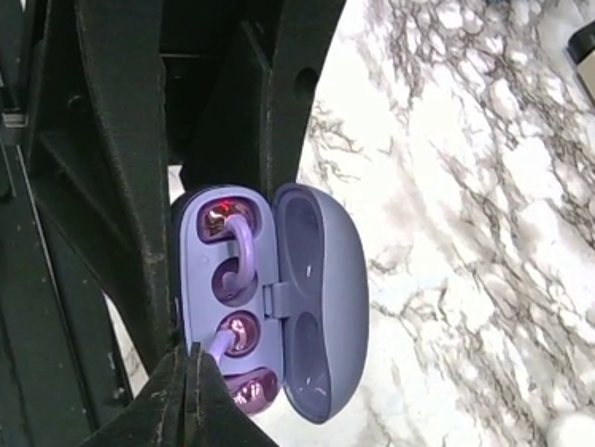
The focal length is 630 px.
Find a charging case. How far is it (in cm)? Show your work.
Pixel: (307, 299)
Opposite edges: (180, 307), (367, 301)
Apparent span = √((367 - 180)² + (307 - 301)²) = 187 px
Actual span ≈ 4.9 cm
Depth = focal length × actual span / apparent span = 630 × 4.9 / 187 = 16.5 cm
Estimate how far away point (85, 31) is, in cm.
14.1
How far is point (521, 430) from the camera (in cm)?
43.9
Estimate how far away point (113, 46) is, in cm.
14.3
